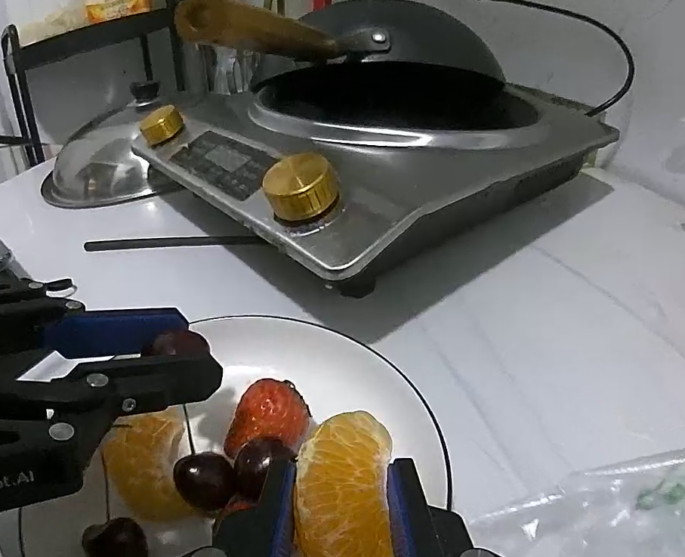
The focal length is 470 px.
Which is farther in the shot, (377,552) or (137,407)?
(137,407)

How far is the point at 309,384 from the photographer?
0.740 ft

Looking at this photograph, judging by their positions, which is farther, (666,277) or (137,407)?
(666,277)

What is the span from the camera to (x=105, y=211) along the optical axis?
446 millimetres

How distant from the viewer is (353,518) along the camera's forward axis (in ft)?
0.336

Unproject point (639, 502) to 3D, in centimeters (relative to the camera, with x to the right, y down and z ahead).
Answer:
(12.0, 8.4, 14.2)

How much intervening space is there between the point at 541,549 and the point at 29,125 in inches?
39.12

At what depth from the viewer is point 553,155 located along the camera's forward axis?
32.8 centimetres

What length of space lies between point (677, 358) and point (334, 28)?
1.348 feet

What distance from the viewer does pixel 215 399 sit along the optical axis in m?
0.225

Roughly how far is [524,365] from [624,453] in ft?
0.262

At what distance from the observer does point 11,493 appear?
0.080 metres

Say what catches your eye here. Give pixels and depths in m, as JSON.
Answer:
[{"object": "strawberry", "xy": [266, 419], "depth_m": 0.183}, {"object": "large peeled orange segment", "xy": [347, 504], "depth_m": 0.105}, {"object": "induction cooker", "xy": [385, 179], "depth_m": 0.275}, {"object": "white plate", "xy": [385, 375], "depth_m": 0.207}]

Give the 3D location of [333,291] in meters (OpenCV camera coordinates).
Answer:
(-0.006, 0.009, 0.316)

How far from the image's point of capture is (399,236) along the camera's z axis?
0.782 feet

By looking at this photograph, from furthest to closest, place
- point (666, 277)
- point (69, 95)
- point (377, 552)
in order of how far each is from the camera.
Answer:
point (69, 95)
point (666, 277)
point (377, 552)

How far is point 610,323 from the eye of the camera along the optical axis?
286 mm

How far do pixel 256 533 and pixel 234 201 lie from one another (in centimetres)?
23.7
